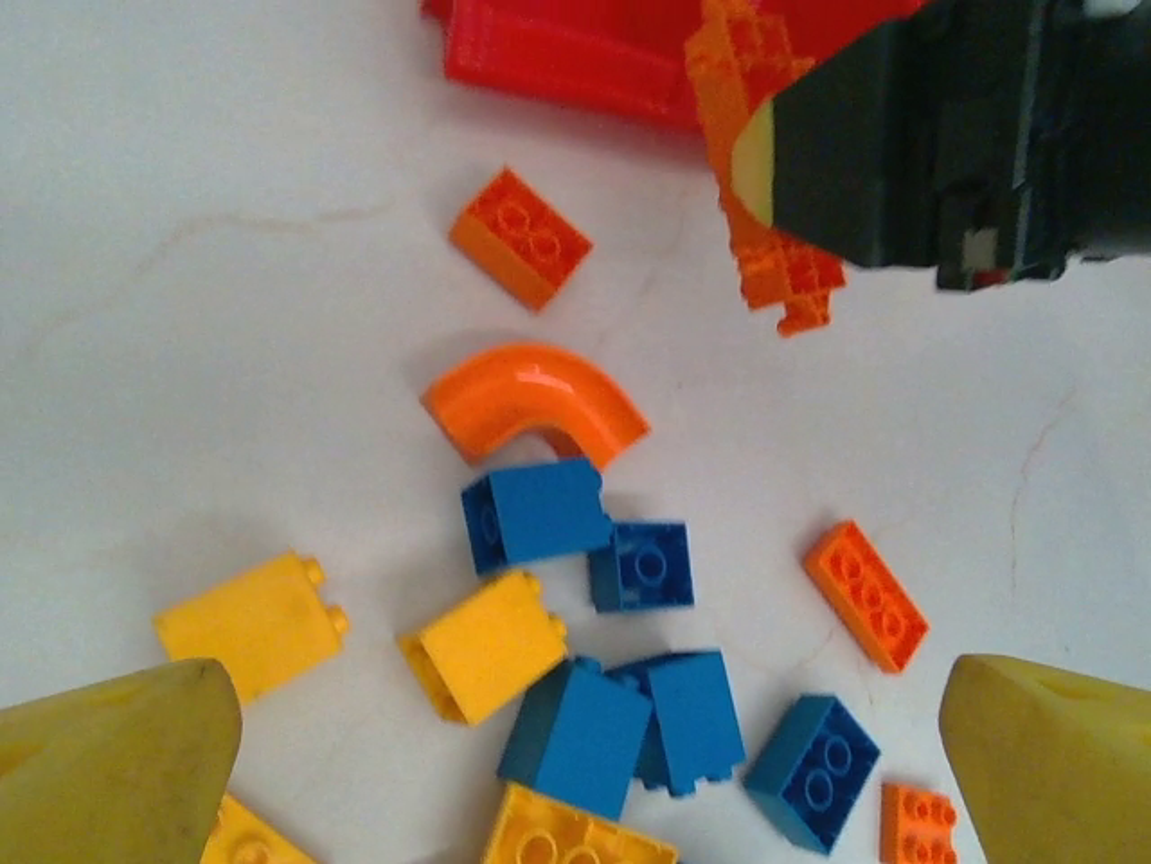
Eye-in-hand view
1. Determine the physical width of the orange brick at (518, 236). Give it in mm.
48 mm.
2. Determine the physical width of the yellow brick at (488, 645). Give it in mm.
33 mm.
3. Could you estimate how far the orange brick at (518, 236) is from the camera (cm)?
27.5 cm.
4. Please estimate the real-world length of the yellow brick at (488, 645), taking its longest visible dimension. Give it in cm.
5.0 cm.
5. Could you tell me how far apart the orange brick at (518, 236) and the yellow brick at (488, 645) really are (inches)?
6.0 in.
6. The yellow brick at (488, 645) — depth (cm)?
21.3 cm.
